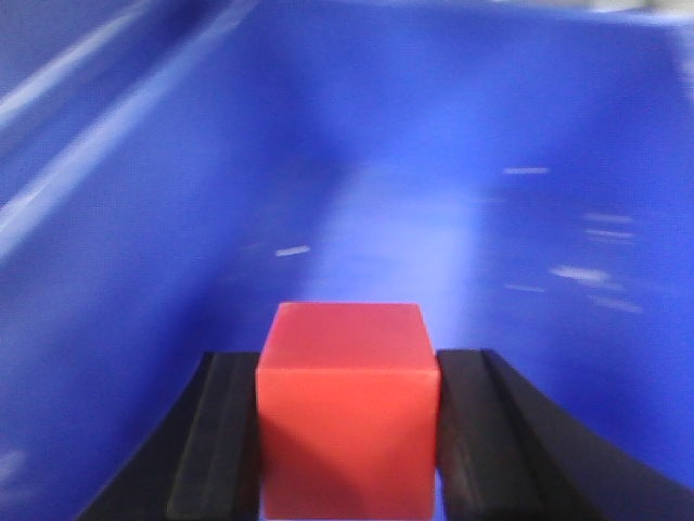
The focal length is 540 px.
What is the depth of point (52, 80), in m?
0.33
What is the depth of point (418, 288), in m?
0.42
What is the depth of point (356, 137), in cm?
51.0
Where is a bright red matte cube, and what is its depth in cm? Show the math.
Location: (348, 373)
Edge pixels: (258, 410), (437, 410)
Apparent size = 437 - 258 = 179 px
Physical size ≈ 3.3 cm
Depth = focal length * physical size / apparent size = 540 * 3.3 / 179 = 10.0 cm
